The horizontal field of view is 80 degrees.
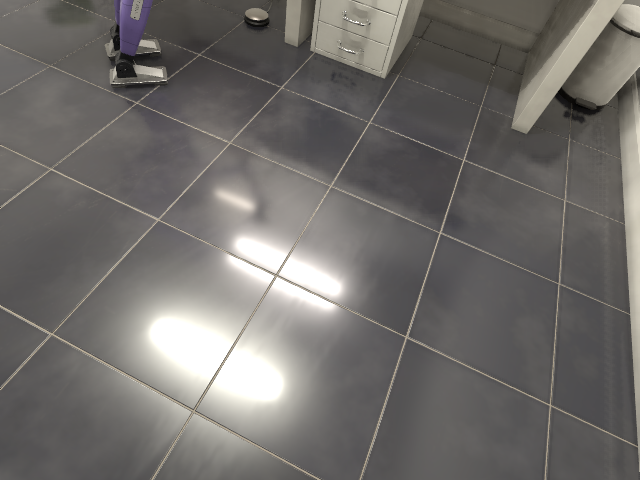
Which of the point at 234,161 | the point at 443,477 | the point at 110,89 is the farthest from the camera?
the point at 110,89

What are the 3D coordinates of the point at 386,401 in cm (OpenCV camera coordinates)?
(16.5, 40.1, 94.2)

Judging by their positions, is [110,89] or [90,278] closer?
[90,278]

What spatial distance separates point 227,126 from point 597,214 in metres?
1.424

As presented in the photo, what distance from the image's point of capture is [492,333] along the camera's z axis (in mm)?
1085

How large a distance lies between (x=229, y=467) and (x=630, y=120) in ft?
6.840

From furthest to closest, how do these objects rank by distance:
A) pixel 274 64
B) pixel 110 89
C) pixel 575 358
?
1. pixel 274 64
2. pixel 110 89
3. pixel 575 358

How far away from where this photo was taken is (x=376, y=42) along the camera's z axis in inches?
64.31

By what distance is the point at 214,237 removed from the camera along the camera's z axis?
1142 mm

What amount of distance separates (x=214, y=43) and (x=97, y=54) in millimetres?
483

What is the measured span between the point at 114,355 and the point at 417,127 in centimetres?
133.8

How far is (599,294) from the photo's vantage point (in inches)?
47.76

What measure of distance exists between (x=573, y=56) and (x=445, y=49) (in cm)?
73.3

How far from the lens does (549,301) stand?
1.173 meters

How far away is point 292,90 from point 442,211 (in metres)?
0.807

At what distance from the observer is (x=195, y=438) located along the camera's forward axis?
0.843 metres

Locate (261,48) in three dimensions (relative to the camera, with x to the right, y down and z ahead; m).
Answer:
(-0.269, -0.881, 1.747)

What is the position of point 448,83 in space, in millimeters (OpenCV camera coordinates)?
(606, -738, 1790)

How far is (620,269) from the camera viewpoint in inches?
50.54

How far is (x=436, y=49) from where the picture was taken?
1955mm

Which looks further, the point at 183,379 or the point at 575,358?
the point at 575,358

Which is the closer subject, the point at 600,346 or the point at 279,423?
the point at 279,423

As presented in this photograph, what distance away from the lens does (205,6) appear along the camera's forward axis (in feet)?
6.203
